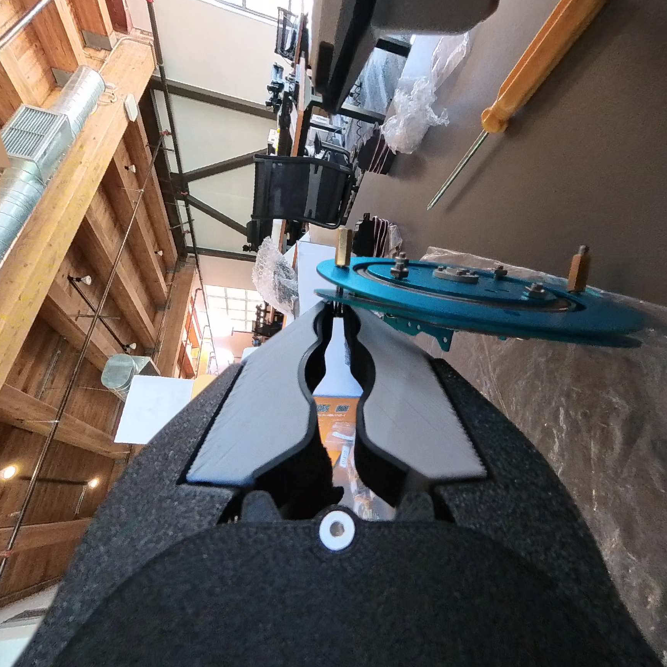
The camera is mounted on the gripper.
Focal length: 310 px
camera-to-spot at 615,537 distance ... 12 centimetres
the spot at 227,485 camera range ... 6 centimetres
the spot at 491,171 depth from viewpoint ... 20 centimetres
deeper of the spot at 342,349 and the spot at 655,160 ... the spot at 342,349
